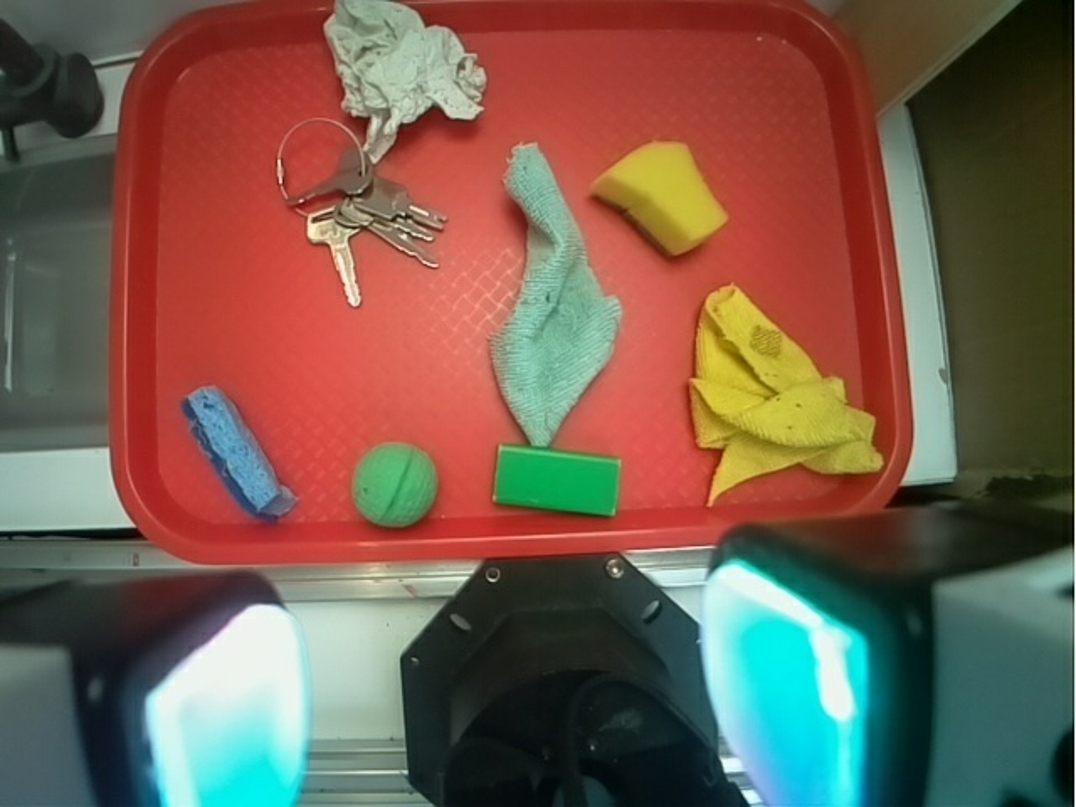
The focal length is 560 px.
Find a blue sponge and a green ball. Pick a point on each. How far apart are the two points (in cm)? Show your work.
Blue sponge: at (236, 451), depth ≈ 25.8 cm
Green ball: at (395, 485), depth ≈ 25.0 cm
Offset in the image plane ≈ 7.9 cm
Depth offset = 25.8 − 25.0 = 0.8 cm
Distance = √(offset in the image plane² + depth offset²) = √(7.9² + 0.8²) = 7.9 cm
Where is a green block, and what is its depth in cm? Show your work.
Location: (557, 479)
Edge pixels: (494, 473), (619, 488)
Size in pixels = √((619 − 494)² + (488 − 473)²) = 126 px
True size ≈ 6.0 cm
Depth = focal length × true size / size in pixels = 560 × 6.0 / 126 = 26.7 cm
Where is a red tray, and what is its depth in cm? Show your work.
Location: (152, 253)
Edge pixels: (111, 282), (896, 282)
Size in pixels = 896 − 111 = 785 px
True size ≈ 40.8 cm
Depth = focal length × true size / size in pixels = 560 × 40.8 / 785 = 29.1 cm
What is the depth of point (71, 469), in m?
0.278
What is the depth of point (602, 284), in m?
0.290
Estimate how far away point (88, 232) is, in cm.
28.6
